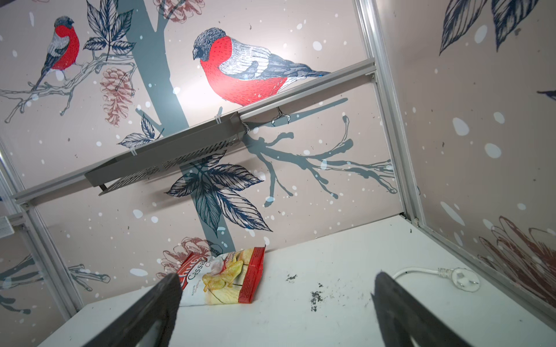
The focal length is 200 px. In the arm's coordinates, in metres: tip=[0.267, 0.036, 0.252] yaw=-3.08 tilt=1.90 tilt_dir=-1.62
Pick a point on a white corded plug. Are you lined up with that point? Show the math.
White corded plug: pixel (464, 278)
Where the gripper would land, going straight down: below the picture
Offset right in the picture ≈ 0.251 m
Offset up in the picture ≈ 0.198 m
Picture right, in the arm's axes = (cos(yaw), sin(yaw)) = (cos(-3.08), sin(-3.08)) = (-0.998, -0.062)
Picture up, in the arm's axes = (-sin(yaw), cos(yaw)) = (0.062, -0.998)
Move = offset right × picture right + offset up × picture up = 0.251 × (-0.998, -0.062) + 0.198 × (0.062, -0.998) = (-0.238, -0.213) m
Goal = tip + move = (0.267, 0.036) + (-0.238, -0.213) = (0.029, -0.177) m
Distance to move = √((-0.238)² + (-0.213)²) = 0.319 m
Lined up (within 0.02 m)? 0.319 ≥ 0.02, so no
